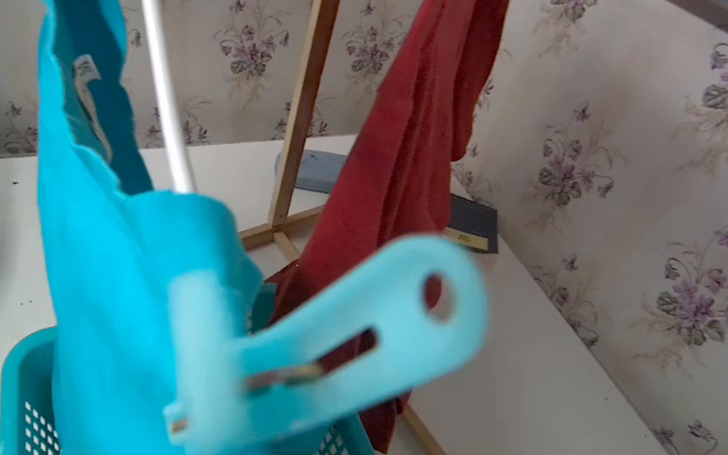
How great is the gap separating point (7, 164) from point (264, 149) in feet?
1.238

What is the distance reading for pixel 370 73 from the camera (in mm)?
908

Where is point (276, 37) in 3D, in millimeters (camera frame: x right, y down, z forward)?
(-144, -284, 784)

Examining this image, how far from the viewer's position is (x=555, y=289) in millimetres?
761

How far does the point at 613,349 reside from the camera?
2.289ft

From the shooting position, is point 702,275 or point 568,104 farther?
point 568,104

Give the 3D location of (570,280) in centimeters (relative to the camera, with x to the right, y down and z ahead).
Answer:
(26.7, 6.6, 74.1)

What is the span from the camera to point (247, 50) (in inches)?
30.47

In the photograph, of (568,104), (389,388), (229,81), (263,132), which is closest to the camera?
(389,388)

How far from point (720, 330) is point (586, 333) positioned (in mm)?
154

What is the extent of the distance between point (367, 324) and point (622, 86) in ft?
2.204

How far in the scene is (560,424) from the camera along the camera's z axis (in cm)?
60.2

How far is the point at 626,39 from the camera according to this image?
64.8cm

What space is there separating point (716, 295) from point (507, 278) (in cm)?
22.2

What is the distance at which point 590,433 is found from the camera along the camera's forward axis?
0.606 meters

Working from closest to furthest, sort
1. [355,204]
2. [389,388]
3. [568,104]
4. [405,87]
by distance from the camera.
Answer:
1. [389,388]
2. [405,87]
3. [355,204]
4. [568,104]

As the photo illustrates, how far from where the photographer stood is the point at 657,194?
0.638 metres

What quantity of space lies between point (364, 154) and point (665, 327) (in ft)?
1.770

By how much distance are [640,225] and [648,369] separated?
158mm

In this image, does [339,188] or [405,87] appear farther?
[339,188]

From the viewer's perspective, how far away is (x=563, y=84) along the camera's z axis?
0.721 m

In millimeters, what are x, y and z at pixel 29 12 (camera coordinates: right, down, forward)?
(-447, -268, 592)

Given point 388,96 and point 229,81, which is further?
point 229,81
